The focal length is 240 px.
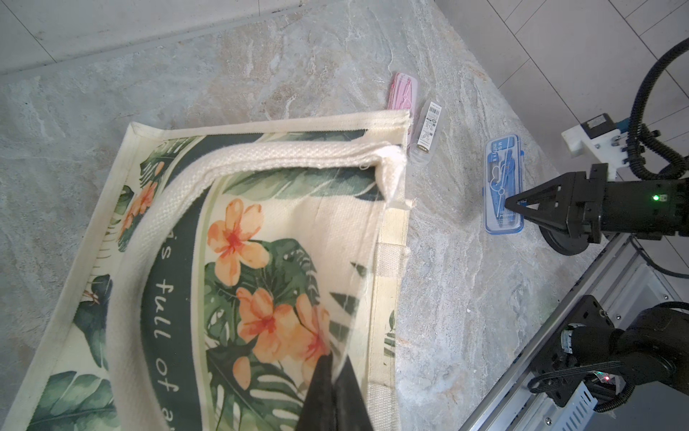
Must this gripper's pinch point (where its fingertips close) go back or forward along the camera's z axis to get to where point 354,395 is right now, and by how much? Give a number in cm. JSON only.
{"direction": "back", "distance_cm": 2.5}

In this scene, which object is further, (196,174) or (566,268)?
(566,268)

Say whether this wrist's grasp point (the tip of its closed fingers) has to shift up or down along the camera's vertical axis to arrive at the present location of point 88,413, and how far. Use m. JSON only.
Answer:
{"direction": "down", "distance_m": 0.091}

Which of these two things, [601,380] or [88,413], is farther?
[601,380]

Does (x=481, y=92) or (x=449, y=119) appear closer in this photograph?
(x=449, y=119)

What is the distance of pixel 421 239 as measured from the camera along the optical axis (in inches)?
15.72

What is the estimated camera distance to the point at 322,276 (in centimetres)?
10.5

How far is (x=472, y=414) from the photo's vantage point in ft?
1.144

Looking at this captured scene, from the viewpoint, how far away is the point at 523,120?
1.780 feet

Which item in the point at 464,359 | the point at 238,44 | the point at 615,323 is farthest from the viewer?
the point at 615,323

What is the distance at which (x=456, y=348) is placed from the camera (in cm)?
36.7

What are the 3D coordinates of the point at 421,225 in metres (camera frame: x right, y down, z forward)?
(0.141, 0.006, 0.405)

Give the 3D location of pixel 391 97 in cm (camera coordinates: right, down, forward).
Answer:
(10.3, -22.2, 45.8)

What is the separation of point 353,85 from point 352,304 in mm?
440

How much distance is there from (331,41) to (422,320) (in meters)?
0.488

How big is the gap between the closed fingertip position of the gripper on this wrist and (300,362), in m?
0.016

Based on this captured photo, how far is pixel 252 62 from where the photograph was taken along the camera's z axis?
40.2 centimetres

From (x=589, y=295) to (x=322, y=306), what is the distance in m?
0.571

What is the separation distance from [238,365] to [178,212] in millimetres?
87

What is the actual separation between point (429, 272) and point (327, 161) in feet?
1.073

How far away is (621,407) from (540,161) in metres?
0.430

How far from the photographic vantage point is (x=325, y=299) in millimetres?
100

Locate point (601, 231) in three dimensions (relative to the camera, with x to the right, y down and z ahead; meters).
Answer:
(0.329, 0.010, 0.300)

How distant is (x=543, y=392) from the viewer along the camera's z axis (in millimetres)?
383

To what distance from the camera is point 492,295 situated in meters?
0.407

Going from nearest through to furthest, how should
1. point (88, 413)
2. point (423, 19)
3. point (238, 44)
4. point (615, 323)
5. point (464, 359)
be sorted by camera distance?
point (88, 413)
point (464, 359)
point (238, 44)
point (615, 323)
point (423, 19)

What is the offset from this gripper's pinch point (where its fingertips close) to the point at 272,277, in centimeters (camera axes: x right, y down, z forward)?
(-3.2, -2.5, 2.2)
